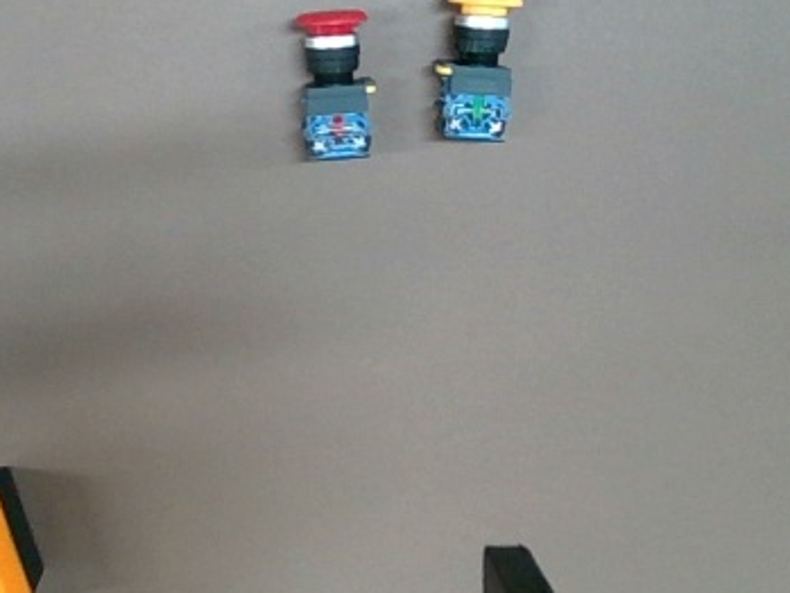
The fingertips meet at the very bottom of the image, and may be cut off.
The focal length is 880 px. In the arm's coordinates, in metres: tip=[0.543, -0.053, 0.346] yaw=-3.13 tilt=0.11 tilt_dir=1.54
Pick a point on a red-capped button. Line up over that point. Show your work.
Red-capped button: at (333, 82)
Where the gripper would land: (261, 215)
Gap right in the image ≈ 0.041 m
Gap up in the image ≈ 0.076 m
Image right, in the arm's axes = (cos(yaw), sin(yaw)) = (cos(-3.13), sin(-3.13)) = (-1.000, -0.012)
Image up, in the arm's axes = (-sin(yaw), cos(yaw)) = (0.012, -1.000)
Move = gap right × image right + gap up × image up = 0.041 × (-1.000, -0.012) + 0.076 × (0.012, -1.000) = (-0.040, -0.076) m
New position = tip + move = (0.543, -0.053) + (-0.040, -0.076) = (0.503, -0.129) m
Length of the move = √((-0.040)² + (-0.076)²) = 0.086 m
Lined up before the move (within 0.02 m)? 0.086 ≥ 0.02, so no
